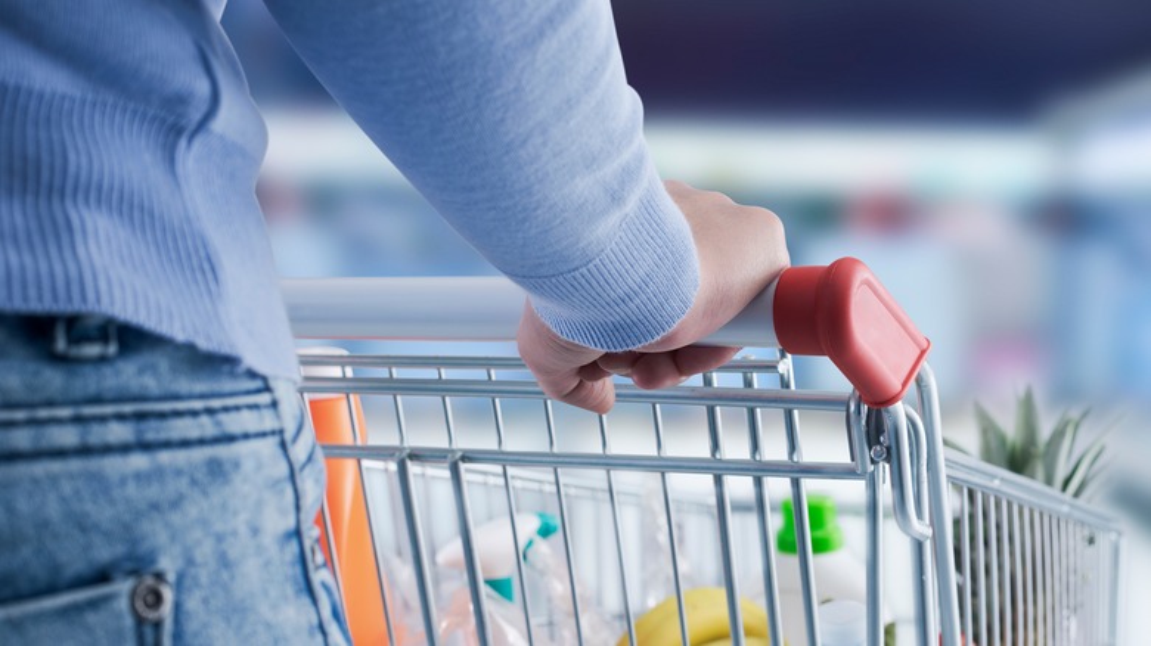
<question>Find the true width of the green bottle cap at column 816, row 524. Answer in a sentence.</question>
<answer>The breadth of the green bottle cap at column 816, row 524 is about 0.05 m.</answer>
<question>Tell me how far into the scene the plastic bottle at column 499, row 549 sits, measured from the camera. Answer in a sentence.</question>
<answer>The camera sees the plastic bottle at column 499, row 549 at a depth of 1.34 m.</answer>
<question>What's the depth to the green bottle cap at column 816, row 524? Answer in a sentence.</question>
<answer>From the viewpoint of this photo, the green bottle cap at column 816, row 524 is 1.31 m away.</answer>
